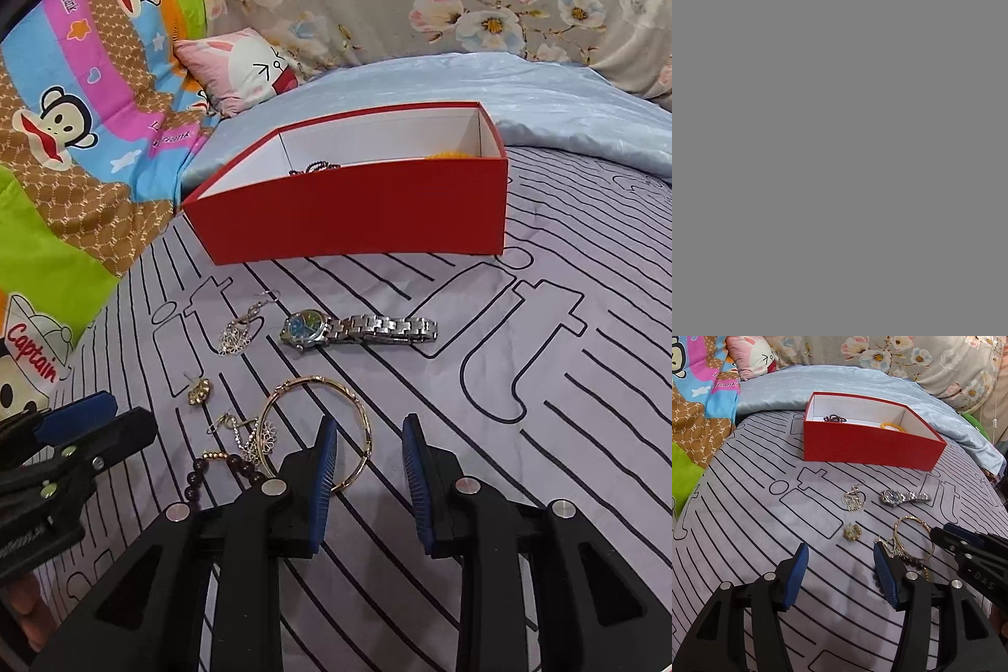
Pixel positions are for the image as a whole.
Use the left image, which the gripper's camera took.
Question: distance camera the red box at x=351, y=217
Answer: 19.1 cm

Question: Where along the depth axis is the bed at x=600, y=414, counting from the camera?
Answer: 10.3 cm

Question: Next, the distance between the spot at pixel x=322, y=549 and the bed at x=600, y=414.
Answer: 13.4 cm

